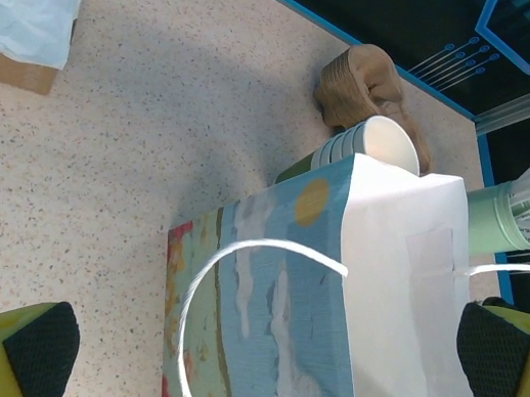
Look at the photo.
[request] Fingertips to the paper bag near column 293, row 343, what's the distance?
[reply] About 0.136 meters.
